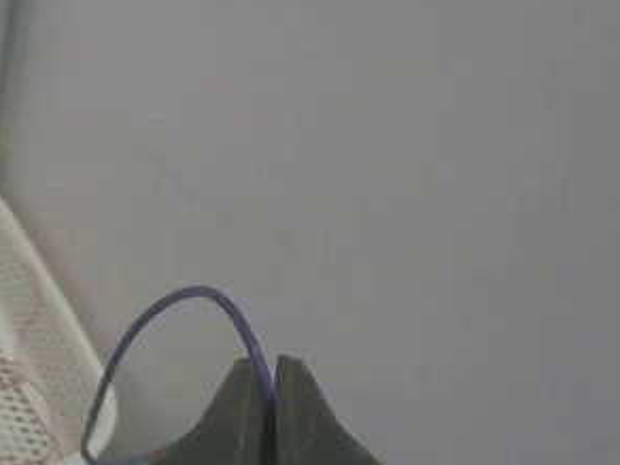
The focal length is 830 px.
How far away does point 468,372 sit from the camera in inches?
16.35

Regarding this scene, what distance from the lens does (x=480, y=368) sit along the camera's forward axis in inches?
16.11

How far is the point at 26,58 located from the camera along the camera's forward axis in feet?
2.375

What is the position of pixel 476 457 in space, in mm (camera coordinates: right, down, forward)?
(84, 114, 419)

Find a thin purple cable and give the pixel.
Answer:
[198, 291]

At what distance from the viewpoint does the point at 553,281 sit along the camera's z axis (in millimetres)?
371

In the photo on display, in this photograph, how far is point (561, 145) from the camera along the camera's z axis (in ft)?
1.176

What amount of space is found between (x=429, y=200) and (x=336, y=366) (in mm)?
127

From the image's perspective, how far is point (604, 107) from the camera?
0.341m

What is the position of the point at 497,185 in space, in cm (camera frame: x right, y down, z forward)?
(8.6, -2.1, 38.5)

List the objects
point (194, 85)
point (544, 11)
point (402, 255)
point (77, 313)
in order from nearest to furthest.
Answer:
1. point (544, 11)
2. point (402, 255)
3. point (194, 85)
4. point (77, 313)

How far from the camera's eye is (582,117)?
13.75 inches

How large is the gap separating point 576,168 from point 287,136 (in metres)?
0.184

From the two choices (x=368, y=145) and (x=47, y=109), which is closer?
(x=368, y=145)

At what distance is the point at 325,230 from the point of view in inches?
18.73

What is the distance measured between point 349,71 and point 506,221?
12.0 cm

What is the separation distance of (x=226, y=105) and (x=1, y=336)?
374 millimetres

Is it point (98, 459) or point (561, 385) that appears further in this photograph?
point (98, 459)
